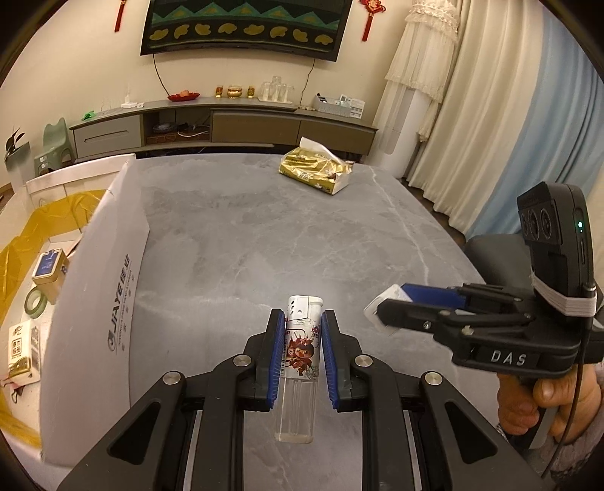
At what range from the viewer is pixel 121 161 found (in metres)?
0.20

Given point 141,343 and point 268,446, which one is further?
point 141,343

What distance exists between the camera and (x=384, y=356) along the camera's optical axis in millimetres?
226

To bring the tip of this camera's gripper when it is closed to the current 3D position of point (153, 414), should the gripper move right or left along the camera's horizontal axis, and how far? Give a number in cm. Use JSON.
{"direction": "left", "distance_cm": 4.7}

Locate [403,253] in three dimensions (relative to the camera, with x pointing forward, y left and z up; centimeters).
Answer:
(36.5, -17.2, 0.5)

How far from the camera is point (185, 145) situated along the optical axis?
4.119 ft

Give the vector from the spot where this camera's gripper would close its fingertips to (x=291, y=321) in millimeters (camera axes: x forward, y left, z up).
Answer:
(-11, 5, 0)

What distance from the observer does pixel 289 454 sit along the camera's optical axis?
141 mm

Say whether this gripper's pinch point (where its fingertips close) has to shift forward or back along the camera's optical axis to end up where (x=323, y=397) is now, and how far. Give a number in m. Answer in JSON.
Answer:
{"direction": "forward", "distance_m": 0.055}

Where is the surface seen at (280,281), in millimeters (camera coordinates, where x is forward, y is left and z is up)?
(274, 26, -30)

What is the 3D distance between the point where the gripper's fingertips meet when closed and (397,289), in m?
0.09

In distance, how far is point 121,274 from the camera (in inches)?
6.64

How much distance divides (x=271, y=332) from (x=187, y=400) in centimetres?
4.8

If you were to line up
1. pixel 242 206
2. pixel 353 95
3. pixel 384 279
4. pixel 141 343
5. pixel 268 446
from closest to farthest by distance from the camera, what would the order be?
1. pixel 268 446
2. pixel 141 343
3. pixel 384 279
4. pixel 242 206
5. pixel 353 95

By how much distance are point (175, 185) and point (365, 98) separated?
6.177 ft

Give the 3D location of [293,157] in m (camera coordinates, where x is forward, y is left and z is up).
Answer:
(0.455, 0.018, 0.207)

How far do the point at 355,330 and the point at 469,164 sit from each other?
5.496 ft

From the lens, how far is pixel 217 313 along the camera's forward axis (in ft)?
0.74

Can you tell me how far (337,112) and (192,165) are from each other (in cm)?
151.4

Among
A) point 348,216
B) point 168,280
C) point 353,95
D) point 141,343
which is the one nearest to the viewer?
point 141,343

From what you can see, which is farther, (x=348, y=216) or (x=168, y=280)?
(x=348, y=216)

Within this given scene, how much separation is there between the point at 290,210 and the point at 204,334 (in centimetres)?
24.8

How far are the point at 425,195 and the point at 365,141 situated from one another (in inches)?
26.64

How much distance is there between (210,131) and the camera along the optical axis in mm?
1241

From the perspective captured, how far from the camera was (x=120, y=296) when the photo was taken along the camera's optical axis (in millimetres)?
164

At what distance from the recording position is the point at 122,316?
16.2 cm

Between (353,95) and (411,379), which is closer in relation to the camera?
(411,379)
